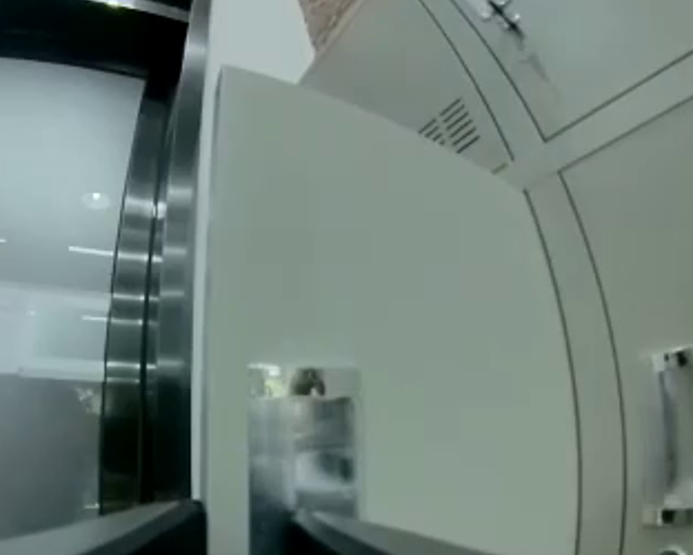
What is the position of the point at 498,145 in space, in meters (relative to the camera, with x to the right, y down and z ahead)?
(0.144, -0.122, 0.313)

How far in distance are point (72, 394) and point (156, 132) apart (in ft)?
3.083

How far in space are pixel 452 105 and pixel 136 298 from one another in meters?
0.835

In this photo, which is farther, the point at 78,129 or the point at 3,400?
the point at 78,129

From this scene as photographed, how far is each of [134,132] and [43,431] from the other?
103.0 centimetres

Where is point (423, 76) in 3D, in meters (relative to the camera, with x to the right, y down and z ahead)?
(0.102, -0.243, 0.401)

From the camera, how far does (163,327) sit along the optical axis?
0.609 m

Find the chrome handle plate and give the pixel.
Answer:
(303, 434)

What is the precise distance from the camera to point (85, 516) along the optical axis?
1.624 feet

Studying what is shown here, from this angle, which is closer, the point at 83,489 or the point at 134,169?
the point at 83,489

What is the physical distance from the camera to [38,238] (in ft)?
2.199

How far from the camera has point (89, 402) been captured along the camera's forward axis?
0.611 meters

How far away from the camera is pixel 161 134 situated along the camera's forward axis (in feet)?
3.445

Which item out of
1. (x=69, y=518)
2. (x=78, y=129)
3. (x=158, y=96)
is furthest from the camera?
(x=158, y=96)

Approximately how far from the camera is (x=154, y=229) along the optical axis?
0.889 meters

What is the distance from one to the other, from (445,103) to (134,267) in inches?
33.20

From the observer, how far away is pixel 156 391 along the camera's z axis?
1.815 ft

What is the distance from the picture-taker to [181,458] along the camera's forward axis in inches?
20.69
